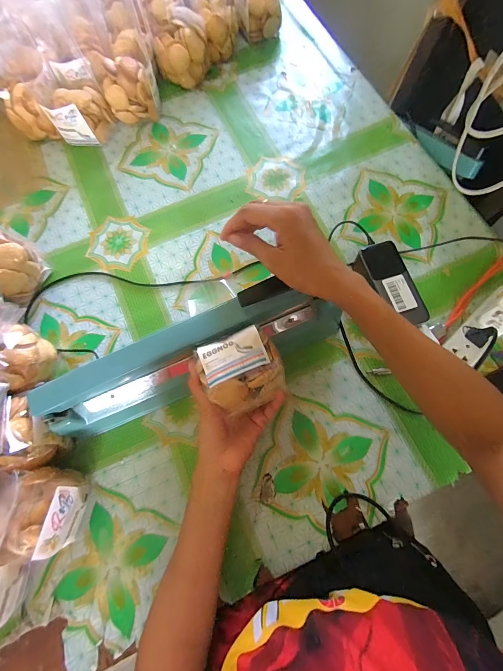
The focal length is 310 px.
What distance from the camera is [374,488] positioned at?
1.299 ft

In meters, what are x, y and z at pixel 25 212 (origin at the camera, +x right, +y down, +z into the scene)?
(-0.390, -0.212, 0.543)

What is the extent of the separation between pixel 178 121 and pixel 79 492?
2.060ft

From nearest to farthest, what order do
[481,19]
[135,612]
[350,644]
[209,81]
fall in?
[350,644], [135,612], [481,19], [209,81]

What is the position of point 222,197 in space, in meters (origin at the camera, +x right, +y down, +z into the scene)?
(-0.049, -0.235, 0.535)

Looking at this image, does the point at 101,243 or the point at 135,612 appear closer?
the point at 135,612

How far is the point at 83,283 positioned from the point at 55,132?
0.973 ft

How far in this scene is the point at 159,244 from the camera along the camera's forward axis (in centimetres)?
52.0

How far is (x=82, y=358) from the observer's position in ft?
1.536

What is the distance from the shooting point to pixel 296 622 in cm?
25.8

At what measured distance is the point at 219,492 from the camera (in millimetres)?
334

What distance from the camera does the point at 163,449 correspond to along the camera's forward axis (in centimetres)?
42.8

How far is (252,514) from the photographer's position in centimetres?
39.1

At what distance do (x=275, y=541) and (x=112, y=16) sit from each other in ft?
2.931

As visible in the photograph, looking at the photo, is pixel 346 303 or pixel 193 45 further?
pixel 193 45

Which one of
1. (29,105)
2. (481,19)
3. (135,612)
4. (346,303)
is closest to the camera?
(346,303)

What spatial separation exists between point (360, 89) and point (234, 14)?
262 millimetres

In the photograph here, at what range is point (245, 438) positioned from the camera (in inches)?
14.00

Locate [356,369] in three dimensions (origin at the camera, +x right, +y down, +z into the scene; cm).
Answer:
(14.9, 4.9, 44.7)

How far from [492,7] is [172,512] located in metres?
0.819

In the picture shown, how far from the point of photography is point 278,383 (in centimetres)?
35.0

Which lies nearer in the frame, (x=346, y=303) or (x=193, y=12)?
(x=346, y=303)

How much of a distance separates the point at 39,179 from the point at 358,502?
0.726 meters
